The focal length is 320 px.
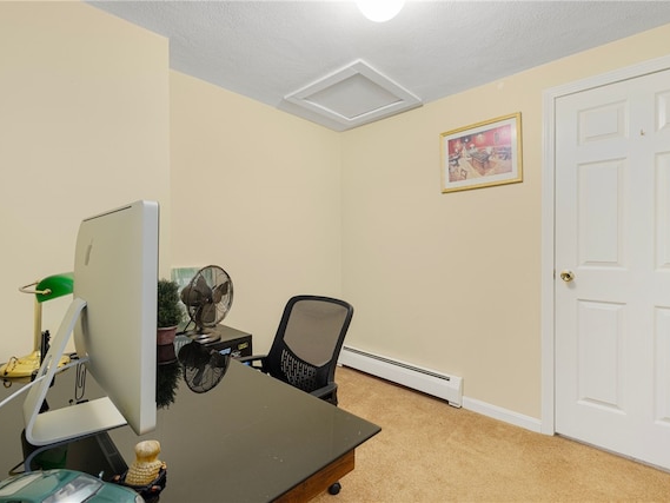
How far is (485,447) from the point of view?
1956 millimetres

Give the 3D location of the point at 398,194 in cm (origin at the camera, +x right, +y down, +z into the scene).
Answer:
(58, -51, 289)

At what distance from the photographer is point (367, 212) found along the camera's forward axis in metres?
3.14

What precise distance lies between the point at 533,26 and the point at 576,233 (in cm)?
122

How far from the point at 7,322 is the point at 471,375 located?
274 cm

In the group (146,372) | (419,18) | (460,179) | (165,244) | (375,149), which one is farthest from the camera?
(375,149)

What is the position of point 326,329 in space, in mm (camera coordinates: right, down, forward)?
(-37, 379, 1576)

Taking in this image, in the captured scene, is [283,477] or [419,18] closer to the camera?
[283,477]

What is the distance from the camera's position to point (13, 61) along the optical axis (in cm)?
149

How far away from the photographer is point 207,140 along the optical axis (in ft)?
7.86

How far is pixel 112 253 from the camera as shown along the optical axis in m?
0.67

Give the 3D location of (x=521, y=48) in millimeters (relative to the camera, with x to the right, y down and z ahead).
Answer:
(1134, -1231, 1931)

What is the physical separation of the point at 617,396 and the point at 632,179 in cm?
127

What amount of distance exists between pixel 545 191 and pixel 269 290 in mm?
2194

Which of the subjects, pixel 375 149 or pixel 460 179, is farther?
pixel 375 149

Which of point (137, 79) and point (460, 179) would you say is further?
point (460, 179)

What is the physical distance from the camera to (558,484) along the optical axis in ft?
5.39

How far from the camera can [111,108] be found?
5.74 ft

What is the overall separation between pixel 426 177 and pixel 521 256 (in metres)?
0.97

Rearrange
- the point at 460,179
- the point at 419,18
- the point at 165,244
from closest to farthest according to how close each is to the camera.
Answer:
the point at 419,18, the point at 165,244, the point at 460,179

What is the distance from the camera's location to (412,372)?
268 centimetres

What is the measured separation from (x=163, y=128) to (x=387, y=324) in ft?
7.59

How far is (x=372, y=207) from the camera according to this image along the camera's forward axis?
10.1 ft
